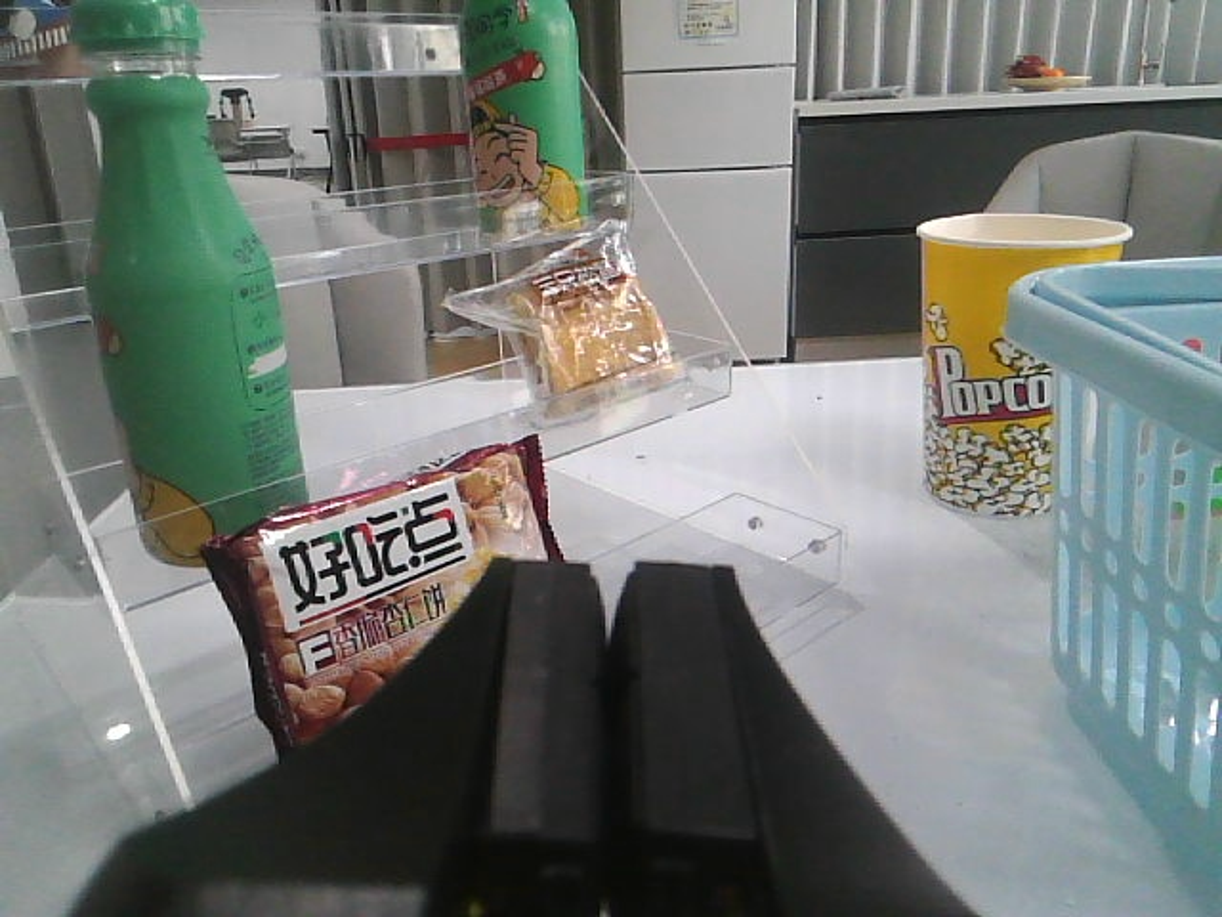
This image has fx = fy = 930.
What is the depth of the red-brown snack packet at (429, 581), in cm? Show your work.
Physical size ≈ 13.1 cm
Endpoints: (246, 644), (554, 538)
Size in the image = √((554 - 246)² + (644 - 538)²) = 326 px
Distance from the camera = focal length · physical size / size in the image = 930 · 13.1 / 326 = 37.4 cm
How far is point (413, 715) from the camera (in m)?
0.08
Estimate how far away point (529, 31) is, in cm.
50.5
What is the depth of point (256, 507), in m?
0.36
